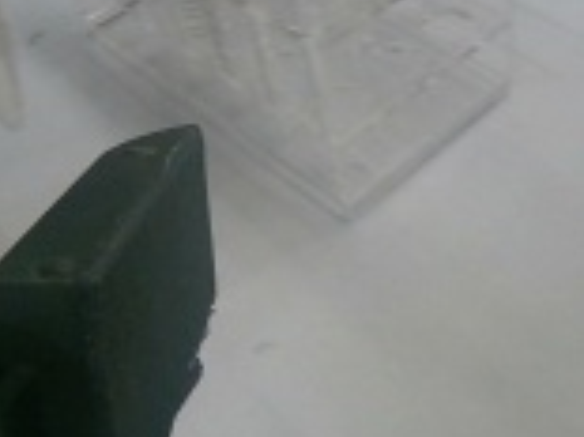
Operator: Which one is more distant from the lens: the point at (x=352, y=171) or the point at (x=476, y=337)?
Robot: The point at (x=352, y=171) is farther.
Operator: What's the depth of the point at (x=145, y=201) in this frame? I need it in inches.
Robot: The depth is 3.4 inches.
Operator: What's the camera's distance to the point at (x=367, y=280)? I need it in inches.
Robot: About 9.5 inches.
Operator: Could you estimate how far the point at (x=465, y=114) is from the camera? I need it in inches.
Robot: The depth is 10.7 inches.
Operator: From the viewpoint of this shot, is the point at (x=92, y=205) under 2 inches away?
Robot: no
